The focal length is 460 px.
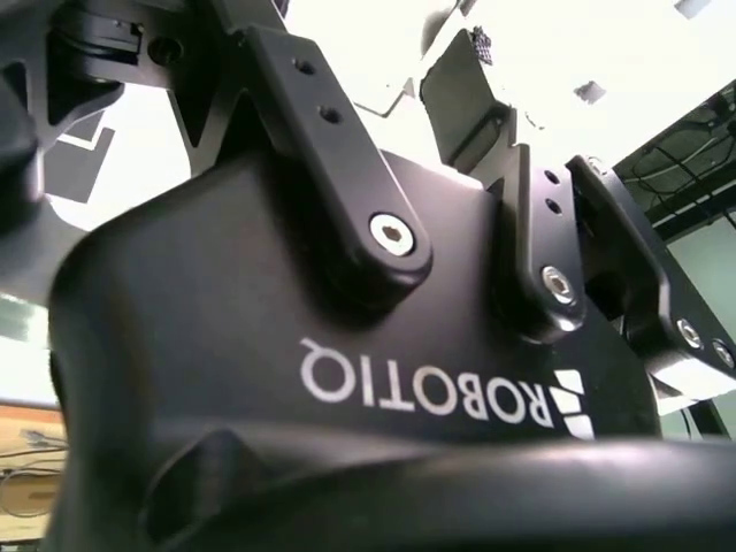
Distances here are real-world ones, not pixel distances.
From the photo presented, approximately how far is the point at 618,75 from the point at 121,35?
167 millimetres

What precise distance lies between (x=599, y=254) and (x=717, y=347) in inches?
1.39

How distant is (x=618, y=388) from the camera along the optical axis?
91 millimetres

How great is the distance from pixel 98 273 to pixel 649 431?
0.100 meters

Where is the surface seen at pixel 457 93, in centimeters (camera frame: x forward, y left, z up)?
(15.3, -3.1, 6.1)

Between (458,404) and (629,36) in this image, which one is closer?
(458,404)

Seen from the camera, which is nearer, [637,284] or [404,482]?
[404,482]

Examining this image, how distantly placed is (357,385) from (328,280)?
0.058 feet

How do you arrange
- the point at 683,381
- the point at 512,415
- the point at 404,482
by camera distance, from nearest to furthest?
1. the point at 404,482
2. the point at 512,415
3. the point at 683,381

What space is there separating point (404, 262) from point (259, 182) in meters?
0.029

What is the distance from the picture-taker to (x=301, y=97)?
0.284ft

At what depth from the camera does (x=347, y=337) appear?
2.74 inches

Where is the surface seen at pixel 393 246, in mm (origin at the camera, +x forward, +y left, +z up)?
(73, -5, 4)

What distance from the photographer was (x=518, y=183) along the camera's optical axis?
0.106m

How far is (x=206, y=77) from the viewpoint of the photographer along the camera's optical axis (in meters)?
0.119

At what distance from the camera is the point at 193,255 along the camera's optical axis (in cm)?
6.6

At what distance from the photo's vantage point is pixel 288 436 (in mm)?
58

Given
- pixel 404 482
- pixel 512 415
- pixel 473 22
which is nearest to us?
pixel 404 482

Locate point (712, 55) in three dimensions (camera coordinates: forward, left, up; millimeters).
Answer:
(161, -124, 78)

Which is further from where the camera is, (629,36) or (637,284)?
(629,36)

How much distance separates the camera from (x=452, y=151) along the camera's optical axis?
0.148m

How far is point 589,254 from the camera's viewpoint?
129mm

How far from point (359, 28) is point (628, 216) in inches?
3.96
